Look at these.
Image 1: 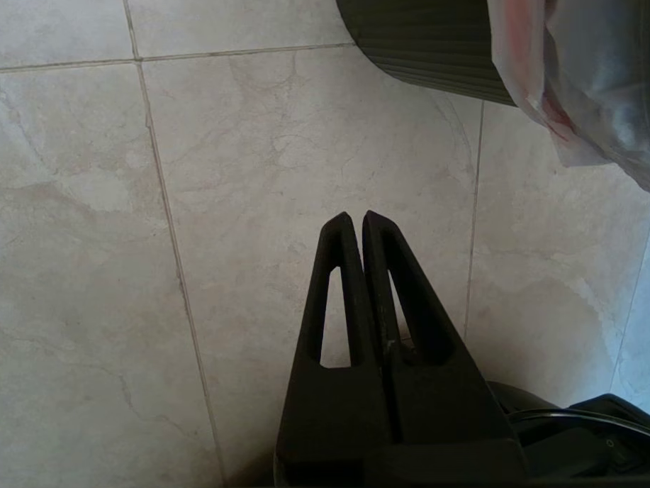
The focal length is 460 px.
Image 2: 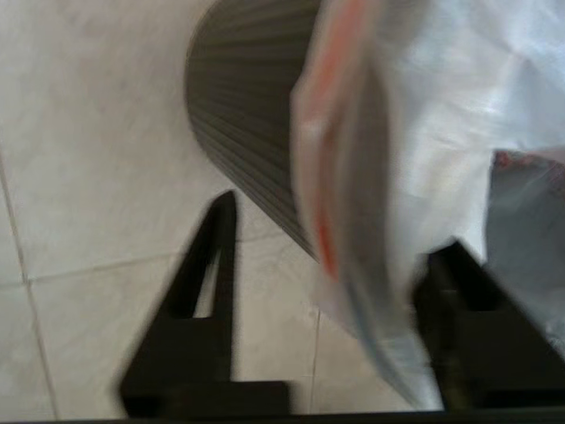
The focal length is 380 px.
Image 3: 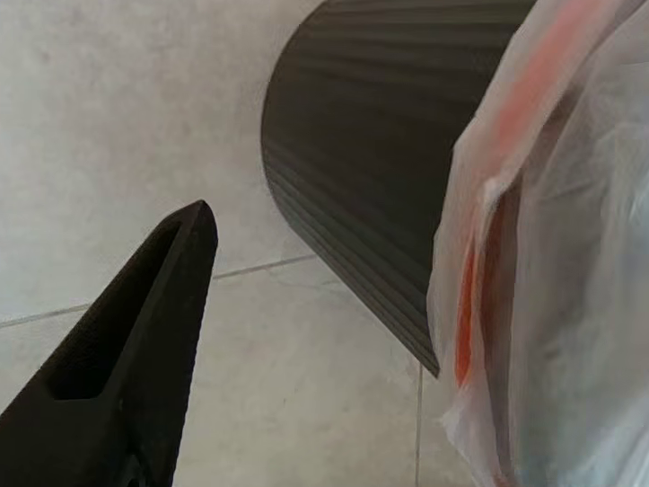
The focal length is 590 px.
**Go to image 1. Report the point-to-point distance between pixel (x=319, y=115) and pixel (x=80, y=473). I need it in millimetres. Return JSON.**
{"value_mm": 395}

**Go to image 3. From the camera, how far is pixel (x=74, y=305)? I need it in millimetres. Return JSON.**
{"value_mm": 354}

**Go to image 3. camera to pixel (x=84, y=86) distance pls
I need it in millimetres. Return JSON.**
{"value_mm": 321}

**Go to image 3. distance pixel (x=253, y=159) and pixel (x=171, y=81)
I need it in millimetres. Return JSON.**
{"value_mm": 65}

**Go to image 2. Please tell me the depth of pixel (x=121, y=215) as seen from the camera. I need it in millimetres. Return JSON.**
{"value_mm": 341}

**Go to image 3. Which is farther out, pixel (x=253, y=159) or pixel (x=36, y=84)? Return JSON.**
{"value": "pixel (x=253, y=159)"}

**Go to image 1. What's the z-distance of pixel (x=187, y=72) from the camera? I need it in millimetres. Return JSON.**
{"value_mm": 341}

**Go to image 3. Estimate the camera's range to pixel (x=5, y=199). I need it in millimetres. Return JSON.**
{"value_mm": 323}

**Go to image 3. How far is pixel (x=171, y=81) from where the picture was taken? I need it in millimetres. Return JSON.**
{"value_mm": 336}

